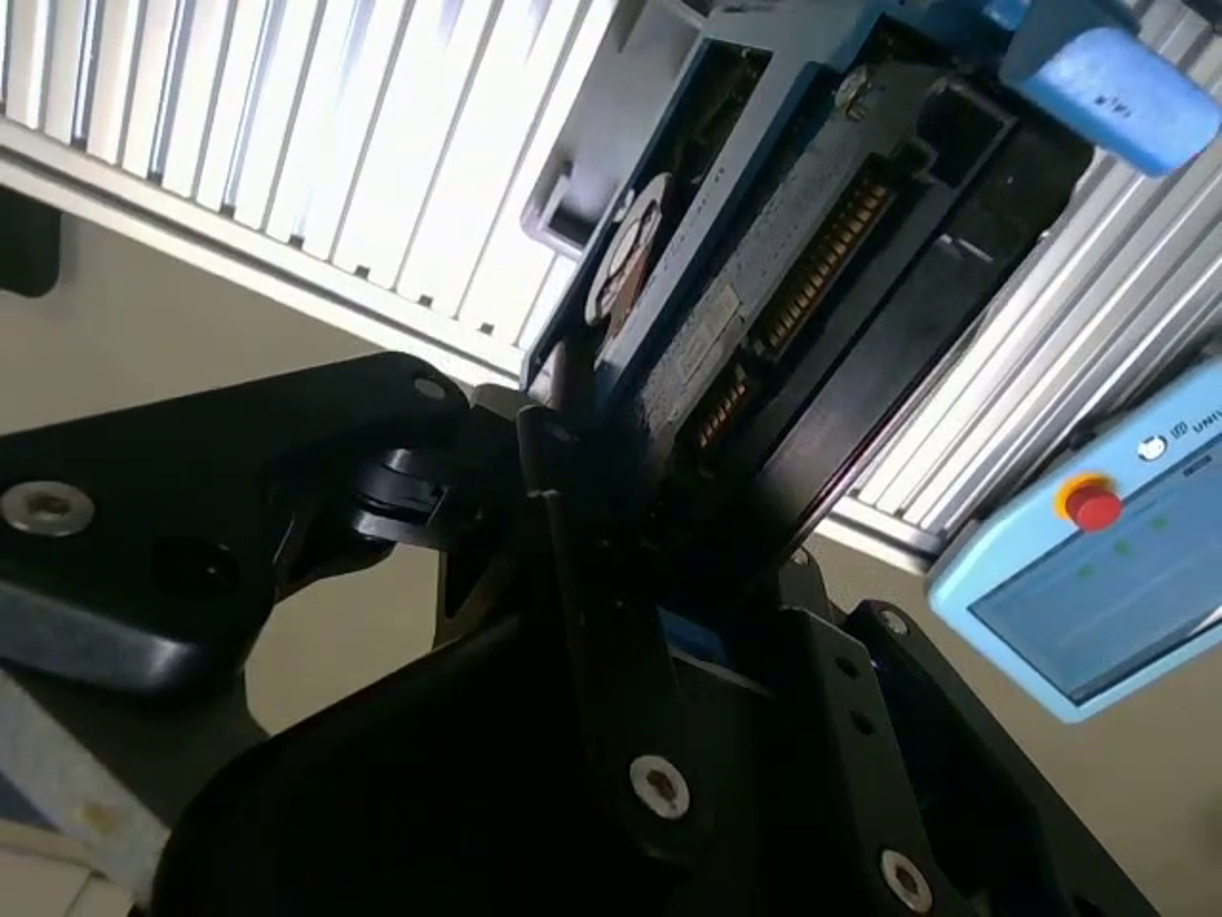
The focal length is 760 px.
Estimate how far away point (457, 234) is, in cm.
44.6
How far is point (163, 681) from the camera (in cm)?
6.4
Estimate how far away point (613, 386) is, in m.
0.140
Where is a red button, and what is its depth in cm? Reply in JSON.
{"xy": [1093, 505], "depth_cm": 47.7}
